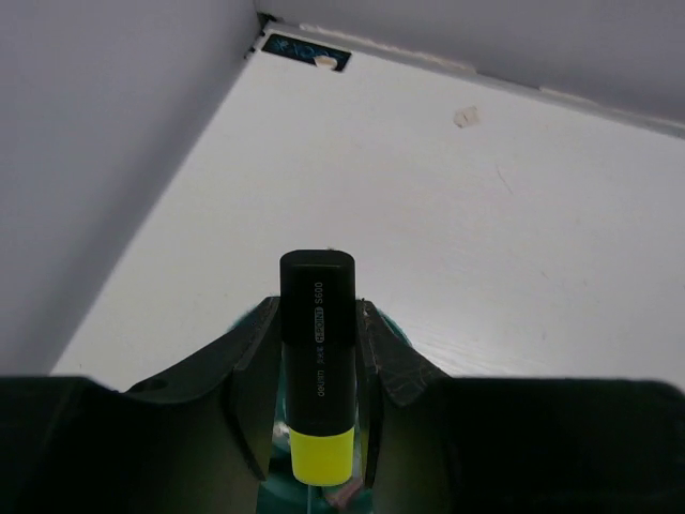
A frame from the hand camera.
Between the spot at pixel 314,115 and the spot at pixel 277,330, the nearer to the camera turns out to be the spot at pixel 277,330.
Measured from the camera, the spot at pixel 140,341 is 38.6 cm away.
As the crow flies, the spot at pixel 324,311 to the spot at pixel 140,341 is 30.8 cm.
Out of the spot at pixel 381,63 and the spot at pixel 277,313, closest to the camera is the spot at pixel 277,313.
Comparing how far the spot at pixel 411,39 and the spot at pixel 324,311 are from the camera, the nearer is the spot at pixel 324,311.
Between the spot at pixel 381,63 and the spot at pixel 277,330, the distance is 46.0 cm.
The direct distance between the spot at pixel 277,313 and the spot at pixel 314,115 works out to 39.1 cm.
